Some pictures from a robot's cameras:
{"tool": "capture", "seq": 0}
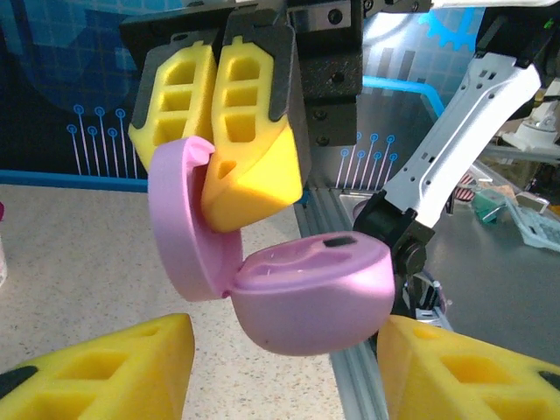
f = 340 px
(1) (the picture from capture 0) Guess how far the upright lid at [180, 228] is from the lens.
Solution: Roughly 2.5 inches.
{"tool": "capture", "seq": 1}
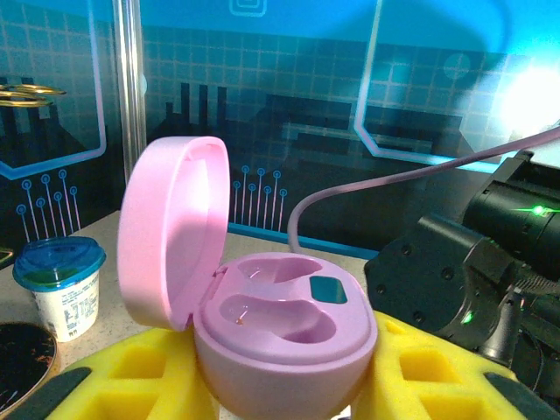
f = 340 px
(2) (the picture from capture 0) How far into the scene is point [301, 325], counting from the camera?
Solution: Maybe 2.6 inches.
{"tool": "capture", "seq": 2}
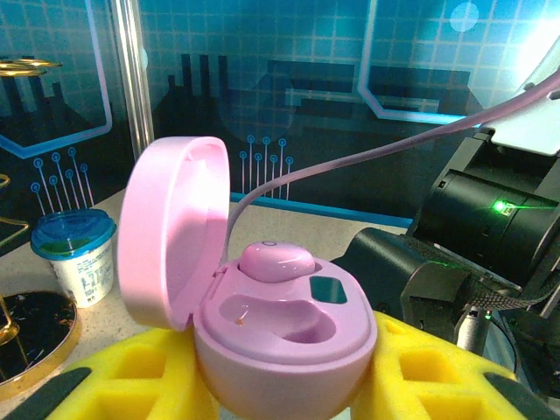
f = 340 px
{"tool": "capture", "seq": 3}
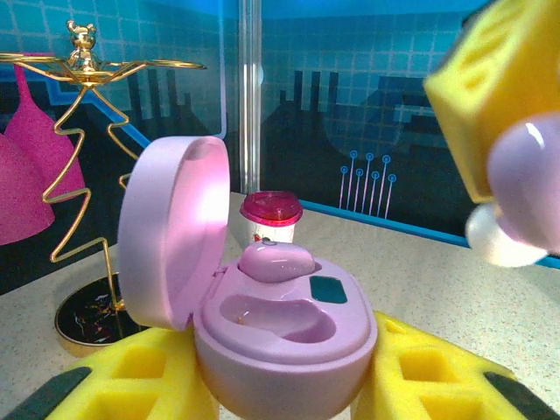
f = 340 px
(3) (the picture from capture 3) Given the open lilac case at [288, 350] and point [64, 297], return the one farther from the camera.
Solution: Probably point [64, 297].
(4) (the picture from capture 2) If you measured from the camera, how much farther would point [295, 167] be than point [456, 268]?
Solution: It's 23.8 inches farther away.
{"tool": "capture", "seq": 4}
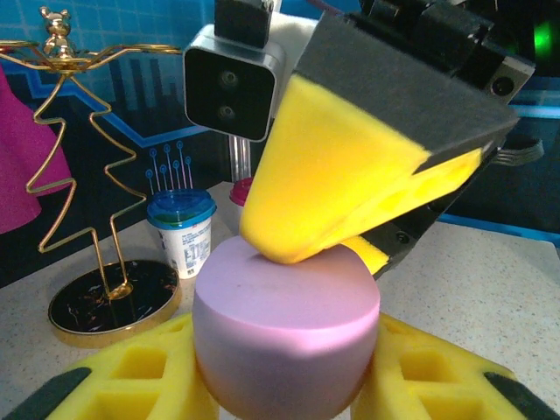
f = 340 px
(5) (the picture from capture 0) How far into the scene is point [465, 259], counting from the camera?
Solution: The depth is 23.5 inches.
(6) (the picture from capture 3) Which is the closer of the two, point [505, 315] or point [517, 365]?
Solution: Closer: point [517, 365]
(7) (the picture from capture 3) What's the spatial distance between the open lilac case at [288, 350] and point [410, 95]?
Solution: Roughly 27.7 inches in a straight line.
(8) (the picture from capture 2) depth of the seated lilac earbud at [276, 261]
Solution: Roughly 3.4 inches from the viewpoint.
